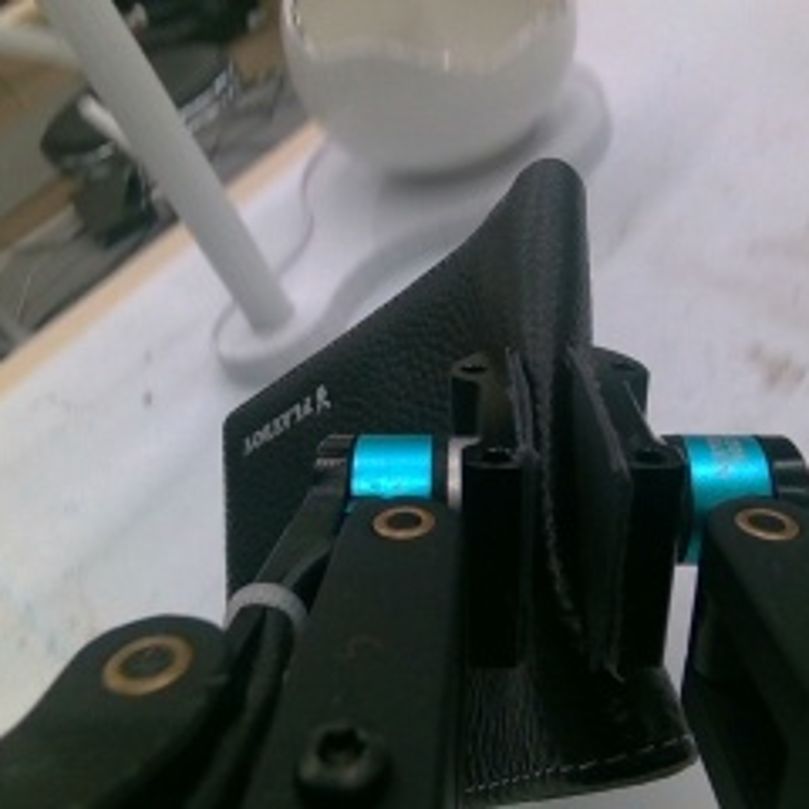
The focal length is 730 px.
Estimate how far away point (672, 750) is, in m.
0.093
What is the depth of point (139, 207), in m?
1.934
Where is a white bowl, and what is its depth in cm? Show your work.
Pixel: (426, 75)
Edge pixels: (298, 87), (557, 87)
Apparent span = 557 - 298 = 259 px
Real span ≈ 11.6 cm
Depth = focal length · real span / apparent span = 730 · 11.6 / 259 = 32.7 cm
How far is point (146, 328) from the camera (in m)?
0.368
